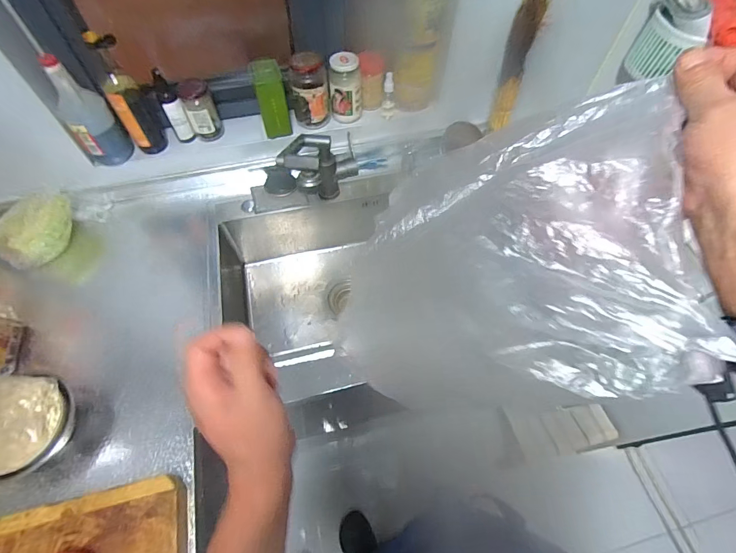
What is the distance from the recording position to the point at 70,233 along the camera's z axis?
2.659 feet

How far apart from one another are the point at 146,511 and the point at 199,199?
66.3 cm

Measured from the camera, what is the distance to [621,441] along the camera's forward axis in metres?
1.124

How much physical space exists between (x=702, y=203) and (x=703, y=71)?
9.5 centimetres

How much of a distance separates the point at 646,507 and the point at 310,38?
179.8 centimetres

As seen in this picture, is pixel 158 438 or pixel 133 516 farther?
pixel 158 438

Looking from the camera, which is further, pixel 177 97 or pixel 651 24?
pixel 177 97

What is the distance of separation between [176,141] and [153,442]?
63.9cm

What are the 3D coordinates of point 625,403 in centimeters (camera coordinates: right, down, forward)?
(77.4, 38.1, 112.7)

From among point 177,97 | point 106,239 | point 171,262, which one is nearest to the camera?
point 177,97

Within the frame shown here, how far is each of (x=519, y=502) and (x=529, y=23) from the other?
64.42 inches

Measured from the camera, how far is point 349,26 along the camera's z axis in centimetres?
79.8

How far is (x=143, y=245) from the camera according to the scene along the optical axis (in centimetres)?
95.9

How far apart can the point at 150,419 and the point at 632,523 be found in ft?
5.239

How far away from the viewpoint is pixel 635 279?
22.6 cm

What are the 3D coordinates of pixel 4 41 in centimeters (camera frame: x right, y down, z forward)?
(-60.0, -38.7, 61.8)

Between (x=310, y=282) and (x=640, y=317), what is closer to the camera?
(x=640, y=317)

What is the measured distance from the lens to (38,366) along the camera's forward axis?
72.3 centimetres

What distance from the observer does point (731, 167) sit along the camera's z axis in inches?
9.80

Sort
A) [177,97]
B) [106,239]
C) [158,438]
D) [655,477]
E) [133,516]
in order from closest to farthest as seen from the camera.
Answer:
[133,516], [158,438], [177,97], [106,239], [655,477]

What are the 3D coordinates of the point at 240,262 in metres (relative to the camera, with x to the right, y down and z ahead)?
(-0.342, -0.038, 1.005)

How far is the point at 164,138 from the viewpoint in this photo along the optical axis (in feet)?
2.770

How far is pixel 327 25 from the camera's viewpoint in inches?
31.52
